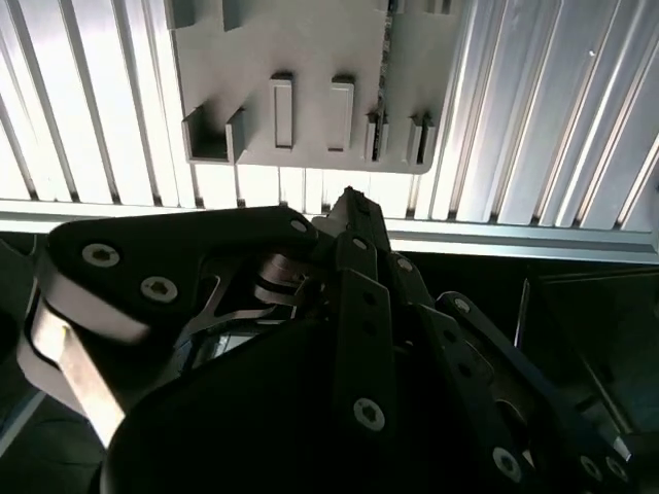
Of the two, the ram seen at <386, 72> and the spot at pixel <208, 287>, which one is farther back? Format: JSON
Answer: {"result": "ram seen at <386, 72>"}
What depth would a depth sensor at the camera report for the fixture seen at <310, 42>, in inches? Format: JSON
Answer: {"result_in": 11.9}
The spot at pixel <407, 87> closer than the spot at pixel <286, 372>? Format: JSON
Answer: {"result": false}
Where along the depth axis is the spot at pixel <549, 172>, counting from the camera, in inches? Format: JSON
Answer: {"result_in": 14.1}
how far between the fixture seen at <310, 42> and the ram seen at <386, 72>
I need it in inches. Format: JSON
Answer: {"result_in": 2.4}
what depth is the spot at pixel <36, 140> at
I need it in inches. Format: JSON
Answer: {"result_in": 14.0}
need distance the spot at pixel <396, 104> to the spot at pixel <549, 172>
I need it in inches. Format: JSON
Answer: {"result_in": 6.0}
What's the depth of the spot at pixel <396, 104> in this frame, in inches? Format: JSON
Answer: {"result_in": 12.8}
